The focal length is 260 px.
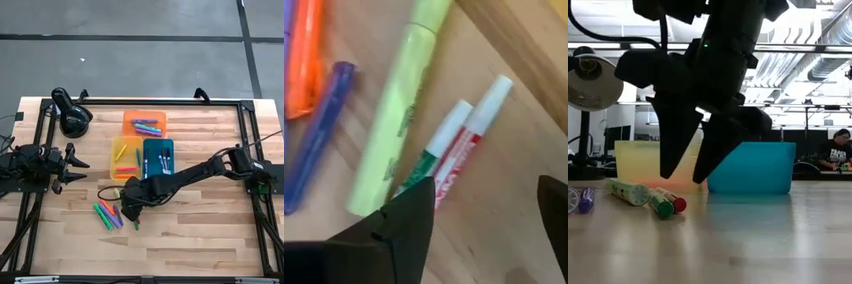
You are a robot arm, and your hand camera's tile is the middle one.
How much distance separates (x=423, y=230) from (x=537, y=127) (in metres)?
0.072

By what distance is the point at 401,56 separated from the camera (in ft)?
0.407

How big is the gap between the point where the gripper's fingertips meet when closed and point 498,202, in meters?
0.023

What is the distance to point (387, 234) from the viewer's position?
2.48 inches

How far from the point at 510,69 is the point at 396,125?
0.201 feet

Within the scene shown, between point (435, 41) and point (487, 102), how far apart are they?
0.133 feet

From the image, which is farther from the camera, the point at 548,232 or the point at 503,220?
the point at 503,220

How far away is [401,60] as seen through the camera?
0.124 meters

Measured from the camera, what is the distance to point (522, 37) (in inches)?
4.62

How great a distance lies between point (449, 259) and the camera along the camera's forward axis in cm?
13.2

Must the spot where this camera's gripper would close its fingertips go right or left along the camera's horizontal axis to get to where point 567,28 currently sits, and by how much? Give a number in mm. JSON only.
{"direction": "right", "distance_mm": 40}

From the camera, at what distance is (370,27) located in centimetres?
13.9

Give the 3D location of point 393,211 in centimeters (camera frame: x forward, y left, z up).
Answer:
(7.5, 0.9, -2.0)

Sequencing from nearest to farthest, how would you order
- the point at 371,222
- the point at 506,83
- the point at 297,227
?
the point at 371,222
the point at 506,83
the point at 297,227

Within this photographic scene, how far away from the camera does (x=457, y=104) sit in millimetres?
126

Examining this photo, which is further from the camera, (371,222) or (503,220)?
(503,220)

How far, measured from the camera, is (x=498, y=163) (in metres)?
0.123

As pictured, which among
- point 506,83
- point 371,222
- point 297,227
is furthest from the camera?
point 297,227

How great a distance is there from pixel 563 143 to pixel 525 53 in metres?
0.046

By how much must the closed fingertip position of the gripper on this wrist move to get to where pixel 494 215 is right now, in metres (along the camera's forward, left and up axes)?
(0.018, -0.009, -0.018)

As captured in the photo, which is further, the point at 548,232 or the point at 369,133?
the point at 369,133

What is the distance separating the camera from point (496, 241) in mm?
125

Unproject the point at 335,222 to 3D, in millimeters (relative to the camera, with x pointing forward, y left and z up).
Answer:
(149, 49, -45)

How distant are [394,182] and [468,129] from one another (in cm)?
4.8

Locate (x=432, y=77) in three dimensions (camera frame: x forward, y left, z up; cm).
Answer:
(13.1, -0.3, 3.3)

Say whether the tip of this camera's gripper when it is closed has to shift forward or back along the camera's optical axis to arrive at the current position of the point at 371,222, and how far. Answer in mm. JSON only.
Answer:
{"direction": "back", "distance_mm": 37}

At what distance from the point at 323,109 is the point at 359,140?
0.023 meters
